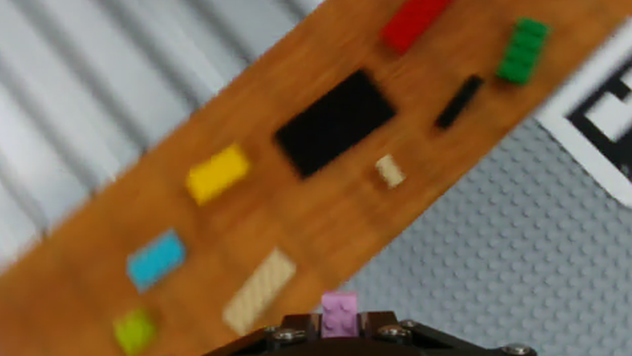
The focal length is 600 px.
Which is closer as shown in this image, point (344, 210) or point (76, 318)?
point (344, 210)

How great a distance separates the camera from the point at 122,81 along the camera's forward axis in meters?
0.355

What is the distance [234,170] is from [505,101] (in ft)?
0.491

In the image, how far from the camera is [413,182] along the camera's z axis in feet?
1.051

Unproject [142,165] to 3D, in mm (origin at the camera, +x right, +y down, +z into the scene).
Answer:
(-99, -7, 350)

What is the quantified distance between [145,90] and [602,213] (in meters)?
0.259

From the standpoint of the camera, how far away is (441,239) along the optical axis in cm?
31.7

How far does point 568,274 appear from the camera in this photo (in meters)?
0.303

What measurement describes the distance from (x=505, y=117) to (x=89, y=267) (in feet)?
0.816

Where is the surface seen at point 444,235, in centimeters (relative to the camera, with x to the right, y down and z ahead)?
(6.8, 3.1, 31.6)

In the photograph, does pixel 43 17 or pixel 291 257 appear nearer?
pixel 291 257

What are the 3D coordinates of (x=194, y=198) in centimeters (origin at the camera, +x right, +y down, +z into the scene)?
(-6.9, 1.2, 34.4)

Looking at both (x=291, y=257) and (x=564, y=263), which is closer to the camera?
(x=564, y=263)

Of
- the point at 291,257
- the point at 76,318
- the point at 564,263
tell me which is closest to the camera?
the point at 564,263

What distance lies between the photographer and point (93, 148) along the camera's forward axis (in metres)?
0.357

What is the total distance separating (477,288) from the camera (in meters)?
0.312

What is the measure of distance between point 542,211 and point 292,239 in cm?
13.4

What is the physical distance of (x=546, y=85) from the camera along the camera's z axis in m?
0.308

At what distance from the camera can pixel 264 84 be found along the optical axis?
13.29 inches

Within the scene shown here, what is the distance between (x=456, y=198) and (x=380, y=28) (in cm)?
10.1

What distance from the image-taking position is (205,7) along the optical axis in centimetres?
34.6

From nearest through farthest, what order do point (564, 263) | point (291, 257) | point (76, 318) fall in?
point (564, 263), point (291, 257), point (76, 318)

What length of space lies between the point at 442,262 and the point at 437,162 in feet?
0.174
